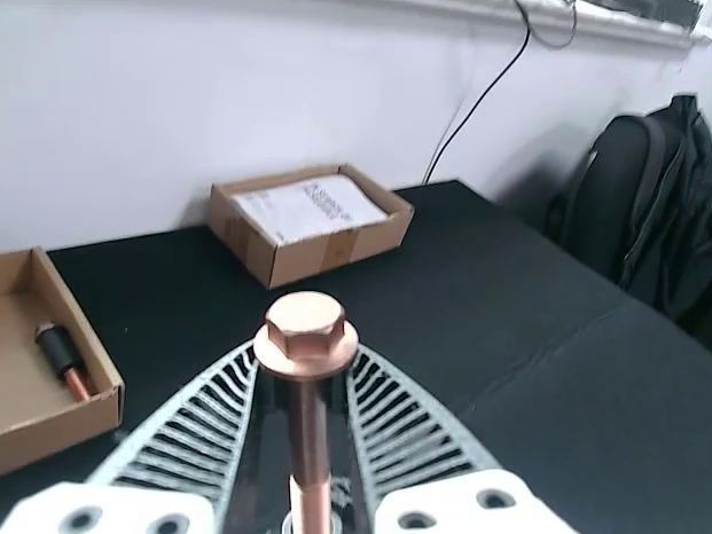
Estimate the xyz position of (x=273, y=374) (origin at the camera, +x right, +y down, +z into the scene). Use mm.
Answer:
(-17, 22, 105)

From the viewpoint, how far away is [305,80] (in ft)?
1.637

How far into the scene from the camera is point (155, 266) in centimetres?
46.2

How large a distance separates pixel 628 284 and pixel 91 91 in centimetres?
94.5

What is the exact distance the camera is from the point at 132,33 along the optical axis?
0.375 metres

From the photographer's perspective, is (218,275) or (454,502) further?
(218,275)

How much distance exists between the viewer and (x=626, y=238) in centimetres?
90.5

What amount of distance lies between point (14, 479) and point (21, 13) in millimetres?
286

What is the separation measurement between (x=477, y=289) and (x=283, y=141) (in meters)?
0.265

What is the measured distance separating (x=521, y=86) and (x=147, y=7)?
1.843 feet

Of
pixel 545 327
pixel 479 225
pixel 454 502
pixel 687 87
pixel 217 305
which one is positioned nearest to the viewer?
pixel 454 502

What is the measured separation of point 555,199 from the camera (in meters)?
1.002

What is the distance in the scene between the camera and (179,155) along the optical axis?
1.501 ft

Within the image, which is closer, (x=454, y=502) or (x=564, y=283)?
(x=454, y=502)

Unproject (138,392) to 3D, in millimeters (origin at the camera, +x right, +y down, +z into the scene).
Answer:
(-150, 86, 359)

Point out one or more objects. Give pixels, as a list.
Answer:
- bolt (304, 332)

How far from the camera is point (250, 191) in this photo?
1.631 feet

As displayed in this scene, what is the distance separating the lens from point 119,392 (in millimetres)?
315
